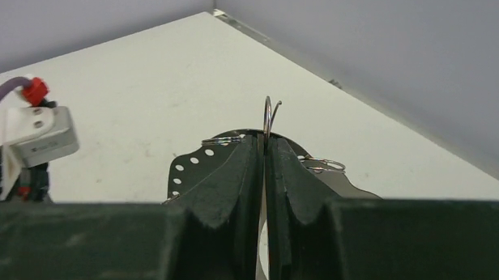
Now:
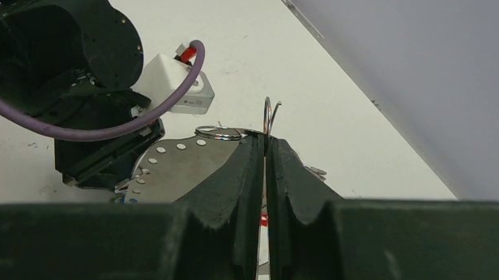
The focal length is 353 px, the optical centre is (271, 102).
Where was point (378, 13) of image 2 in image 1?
out of view
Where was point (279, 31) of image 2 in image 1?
[223, 48]
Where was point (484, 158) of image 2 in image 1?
[448, 96]
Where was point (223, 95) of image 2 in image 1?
[175, 126]
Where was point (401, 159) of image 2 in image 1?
[370, 126]
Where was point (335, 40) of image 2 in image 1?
[280, 36]
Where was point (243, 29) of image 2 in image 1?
[186, 59]
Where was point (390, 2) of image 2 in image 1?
out of view
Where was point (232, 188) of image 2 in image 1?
on the gripper
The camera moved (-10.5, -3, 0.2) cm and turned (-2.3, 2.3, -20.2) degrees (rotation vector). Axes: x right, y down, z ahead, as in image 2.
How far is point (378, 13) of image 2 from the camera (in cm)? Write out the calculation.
Same point in image 1: out of view, so can't triangulate
Estimated depth ≈ 73.6 cm
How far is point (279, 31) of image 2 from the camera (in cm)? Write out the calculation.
Same point in image 1: (223, 48)
Lens distortion: small
Without the rotation = (223, 48) rotated by (2.3, -2.3, 20.2) degrees = (233, 17)
Disparity in x = 233 - 279 = -46 px
Pixels from centre = 233 - 271 = -38 px
Depth = (focal length · move right - pixels from centre · move ahead) / disparity = (353 · (-10.5) - (-38) · 0.2) / (-46) = (-3706.5 - (-7.6)) / (-46) = -3698.9 / (-46) = 80.4 cm
